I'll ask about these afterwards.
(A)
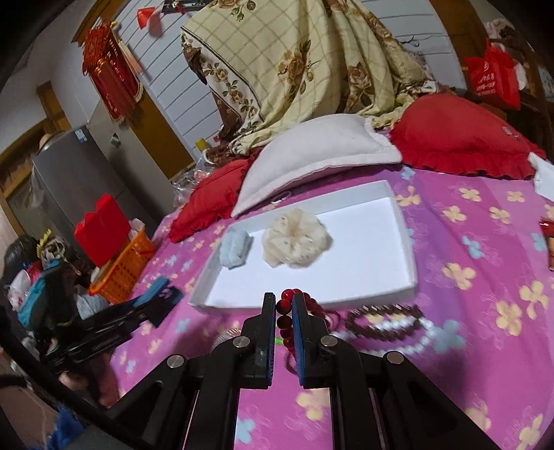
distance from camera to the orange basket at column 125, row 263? 579 millimetres
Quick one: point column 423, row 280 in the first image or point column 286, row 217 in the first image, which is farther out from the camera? point column 286, row 217 in the first image
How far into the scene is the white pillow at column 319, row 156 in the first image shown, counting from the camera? 419 millimetres
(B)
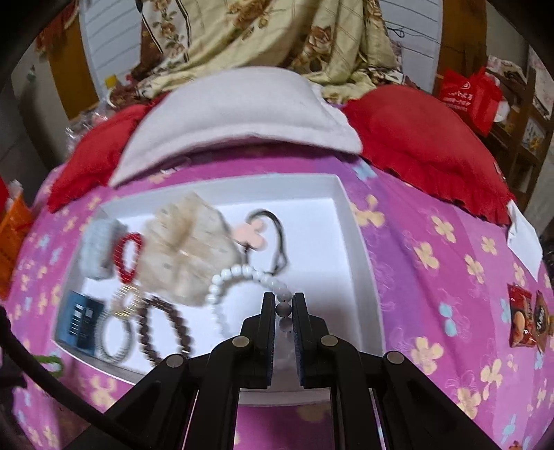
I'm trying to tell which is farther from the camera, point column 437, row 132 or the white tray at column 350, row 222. point column 437, row 132
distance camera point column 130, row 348 152 millimetres
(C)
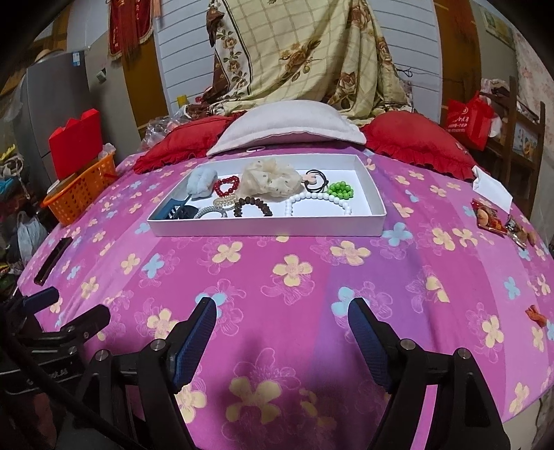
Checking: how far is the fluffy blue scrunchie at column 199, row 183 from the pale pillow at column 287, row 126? 290 millimetres
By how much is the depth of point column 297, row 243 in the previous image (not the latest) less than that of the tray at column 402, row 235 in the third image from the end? 32 millimetres
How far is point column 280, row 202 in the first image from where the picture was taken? 507 millimetres
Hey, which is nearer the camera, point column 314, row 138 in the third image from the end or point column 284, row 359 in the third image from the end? point column 284, row 359 in the third image from the end
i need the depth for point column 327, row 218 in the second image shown 229 millimetres
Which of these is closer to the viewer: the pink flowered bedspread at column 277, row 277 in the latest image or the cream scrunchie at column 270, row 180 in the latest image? the pink flowered bedspread
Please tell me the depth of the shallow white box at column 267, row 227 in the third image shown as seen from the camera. 261 millimetres
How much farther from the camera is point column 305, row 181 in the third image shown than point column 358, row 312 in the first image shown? 138 millimetres
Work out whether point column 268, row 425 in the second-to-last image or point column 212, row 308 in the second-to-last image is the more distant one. point column 212, row 308 in the second-to-last image
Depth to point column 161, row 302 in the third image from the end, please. 223 millimetres
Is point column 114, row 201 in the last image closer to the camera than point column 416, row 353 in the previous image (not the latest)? no
